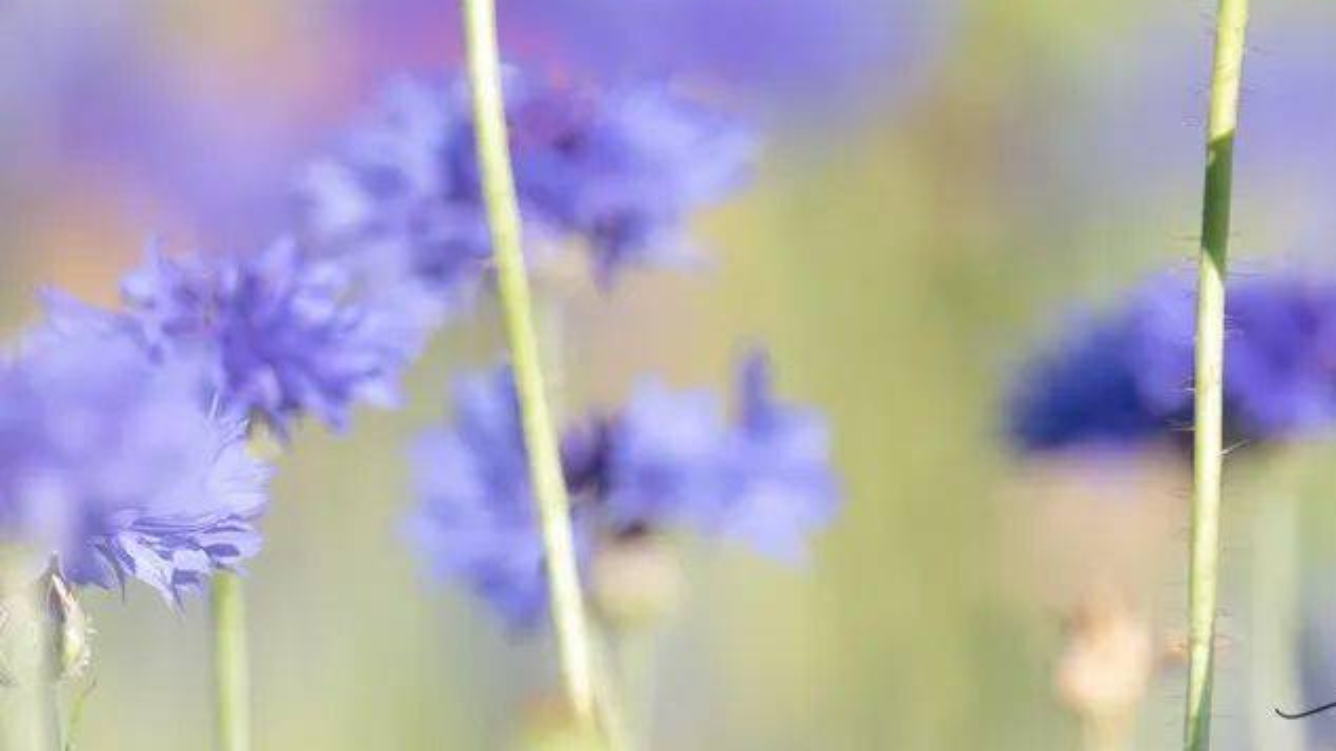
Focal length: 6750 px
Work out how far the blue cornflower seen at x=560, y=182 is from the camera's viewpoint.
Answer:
Around 0.642 meters.
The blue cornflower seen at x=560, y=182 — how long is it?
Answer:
It's about 0.043 meters long.
